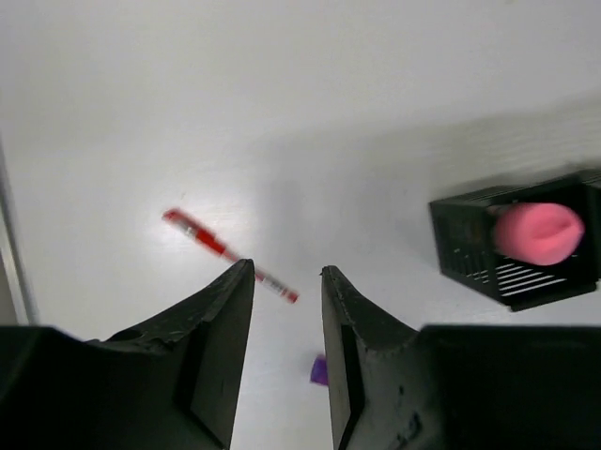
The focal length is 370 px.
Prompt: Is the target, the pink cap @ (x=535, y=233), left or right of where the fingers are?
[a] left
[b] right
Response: b

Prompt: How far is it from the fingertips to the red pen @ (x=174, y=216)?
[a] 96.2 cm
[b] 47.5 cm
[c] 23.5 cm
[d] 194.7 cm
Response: c

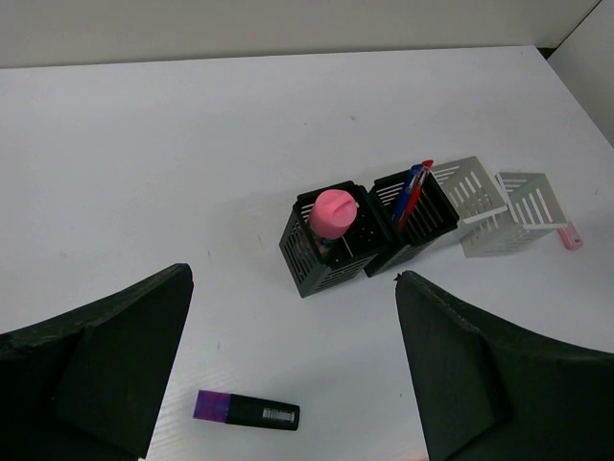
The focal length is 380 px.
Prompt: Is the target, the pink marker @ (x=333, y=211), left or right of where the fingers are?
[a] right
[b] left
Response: a

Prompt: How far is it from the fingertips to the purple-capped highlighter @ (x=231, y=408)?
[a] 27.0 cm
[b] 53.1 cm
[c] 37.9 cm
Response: a

